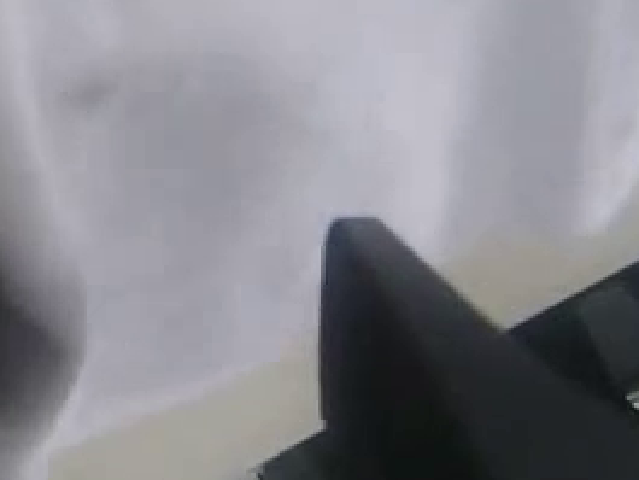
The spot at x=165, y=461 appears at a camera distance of 18.1 cm.
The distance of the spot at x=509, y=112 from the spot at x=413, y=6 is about 3.4 cm.
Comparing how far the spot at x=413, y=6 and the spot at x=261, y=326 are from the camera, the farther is the spot at x=261, y=326.
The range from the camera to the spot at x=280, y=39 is 13.0 cm.
